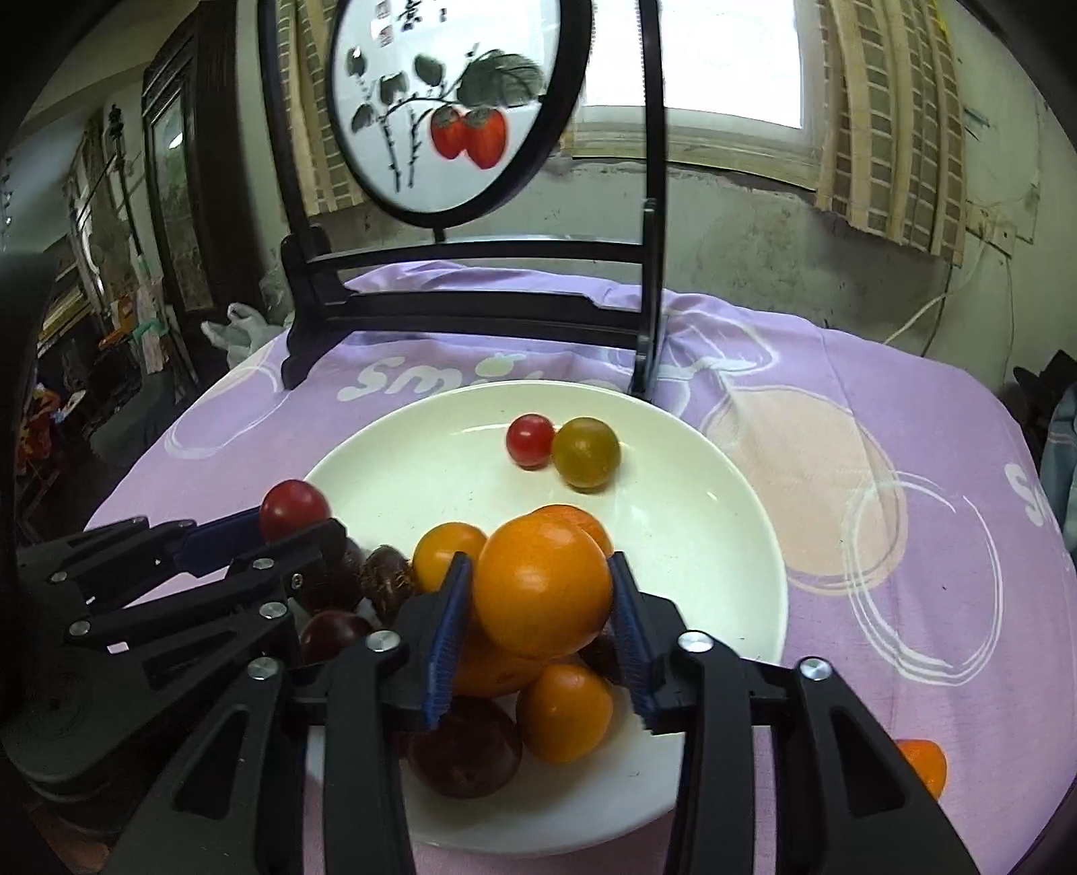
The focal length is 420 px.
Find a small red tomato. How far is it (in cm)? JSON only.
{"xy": [530, 439], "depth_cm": 23.6}
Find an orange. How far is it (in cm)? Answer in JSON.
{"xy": [543, 581], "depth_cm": 9.5}
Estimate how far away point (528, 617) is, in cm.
9.3
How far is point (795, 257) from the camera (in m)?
0.685
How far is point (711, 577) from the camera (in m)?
0.183
